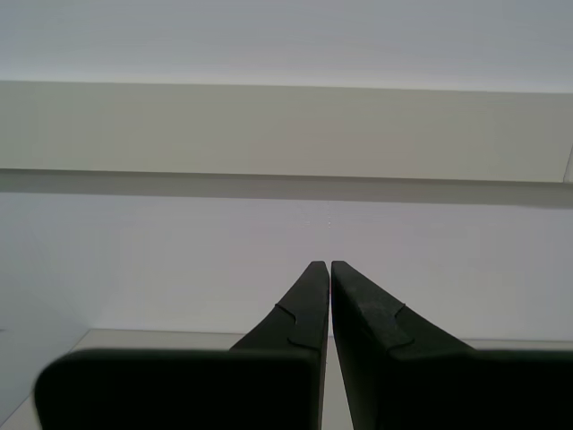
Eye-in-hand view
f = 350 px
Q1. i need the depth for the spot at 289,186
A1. 52.7 centimetres

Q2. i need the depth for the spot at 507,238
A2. 55.5 centimetres

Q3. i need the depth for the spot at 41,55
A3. 46.8 centimetres

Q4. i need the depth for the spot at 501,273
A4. 57.6 centimetres

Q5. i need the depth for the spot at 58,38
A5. 46.2 centimetres

